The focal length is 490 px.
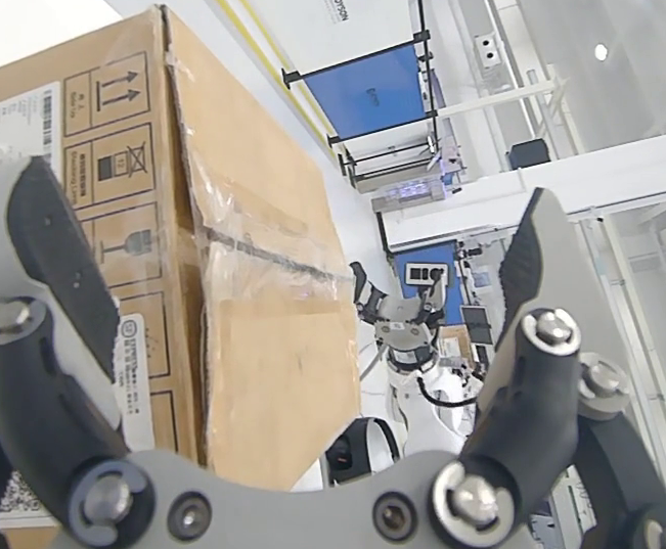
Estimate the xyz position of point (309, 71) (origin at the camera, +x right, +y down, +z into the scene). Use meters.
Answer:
(-0.162, -1.525, 3.501)

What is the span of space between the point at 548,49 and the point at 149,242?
26.427 feet

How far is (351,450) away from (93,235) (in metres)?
2.804

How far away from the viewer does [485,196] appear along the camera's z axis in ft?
21.766

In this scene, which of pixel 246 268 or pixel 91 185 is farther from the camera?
pixel 246 268

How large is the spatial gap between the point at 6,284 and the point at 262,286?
0.191 m

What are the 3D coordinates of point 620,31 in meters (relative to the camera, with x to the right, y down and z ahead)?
(3.803, -3.150, 6.113)

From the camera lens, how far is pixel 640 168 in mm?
5671

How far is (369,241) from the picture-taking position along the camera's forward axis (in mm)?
6005

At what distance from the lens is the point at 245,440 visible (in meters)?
0.231

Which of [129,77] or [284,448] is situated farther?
[284,448]

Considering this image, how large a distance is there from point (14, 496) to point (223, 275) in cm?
12.3

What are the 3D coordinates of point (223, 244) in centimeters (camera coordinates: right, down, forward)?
(-5.0, -1.3, 22.5)

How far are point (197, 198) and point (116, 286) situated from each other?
51 millimetres

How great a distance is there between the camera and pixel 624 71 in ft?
21.039

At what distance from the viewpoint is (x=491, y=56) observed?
6857 mm

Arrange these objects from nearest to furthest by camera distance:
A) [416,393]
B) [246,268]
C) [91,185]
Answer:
[91,185] < [246,268] < [416,393]

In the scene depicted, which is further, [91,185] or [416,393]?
[416,393]

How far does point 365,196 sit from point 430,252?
4.653ft

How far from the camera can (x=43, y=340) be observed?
0.241 feet

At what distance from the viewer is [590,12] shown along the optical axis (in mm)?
6494

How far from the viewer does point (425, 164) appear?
5.659 metres

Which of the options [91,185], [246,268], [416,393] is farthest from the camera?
[416,393]
